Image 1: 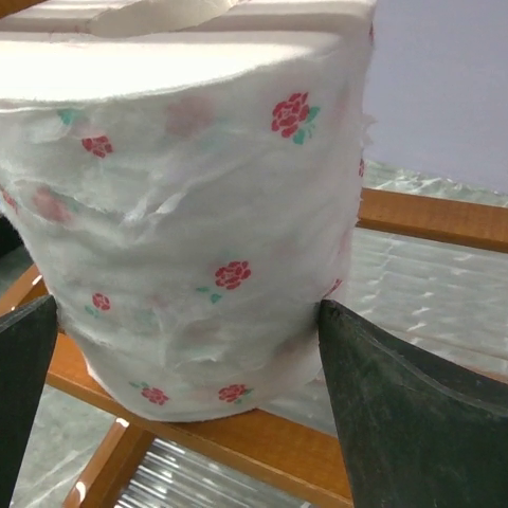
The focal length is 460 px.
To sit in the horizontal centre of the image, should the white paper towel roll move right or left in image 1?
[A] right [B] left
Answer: [A]
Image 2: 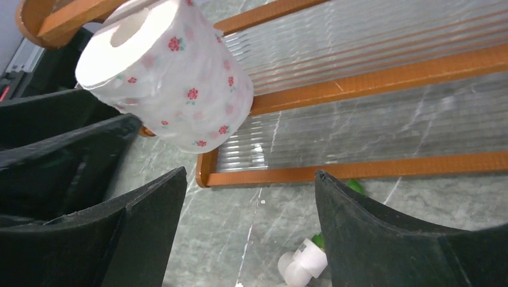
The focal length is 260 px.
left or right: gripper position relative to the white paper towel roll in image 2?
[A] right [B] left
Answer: [A]
